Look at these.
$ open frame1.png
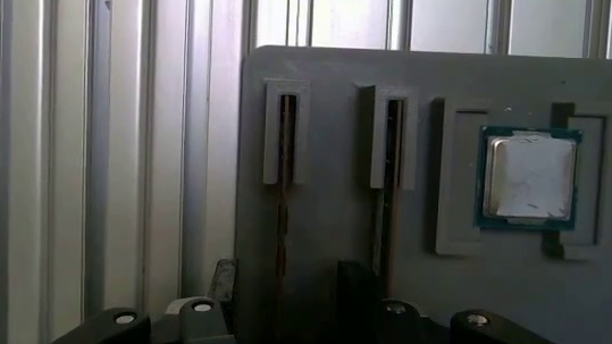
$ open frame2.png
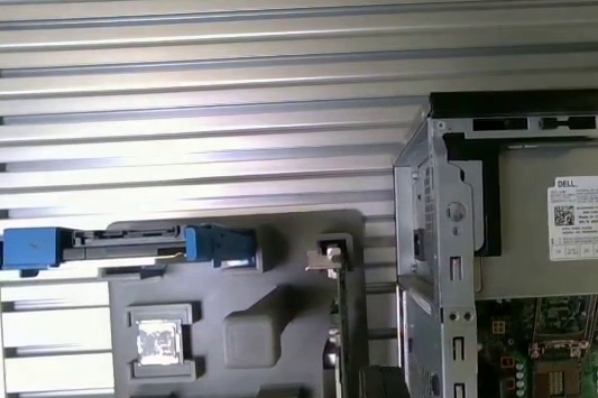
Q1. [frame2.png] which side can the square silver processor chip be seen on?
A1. left

